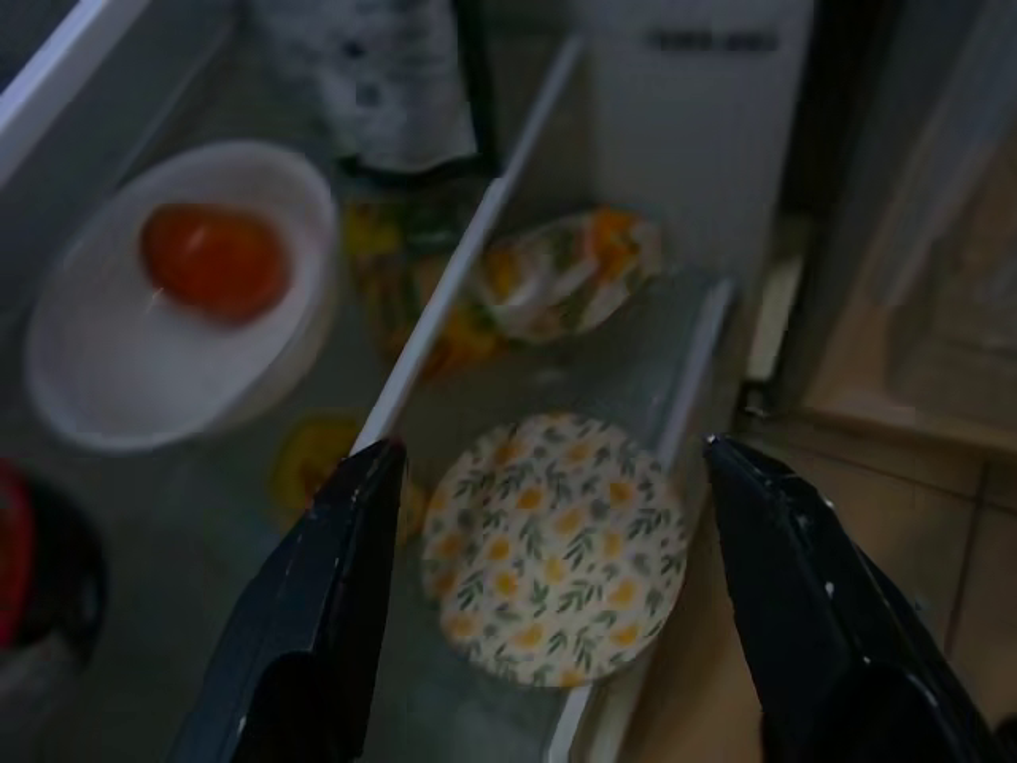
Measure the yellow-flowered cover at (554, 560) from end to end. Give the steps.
True size ≈ 12.2 cm
Edges: (554, 415), (554, 685)
Size in pixels = 685 − 415 = 270 px
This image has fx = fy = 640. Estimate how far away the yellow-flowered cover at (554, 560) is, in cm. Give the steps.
Depth = focal length × true size / size in pixels = 640 × 12.2 / 270 = 28.9 cm
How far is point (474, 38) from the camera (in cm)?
21.8
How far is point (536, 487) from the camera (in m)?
0.31
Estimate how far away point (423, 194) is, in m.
0.28
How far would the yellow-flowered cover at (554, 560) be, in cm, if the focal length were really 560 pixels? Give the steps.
Depth = focal length × true size / size in pixels = 560 × 12.2 / 270 = 25.3 cm
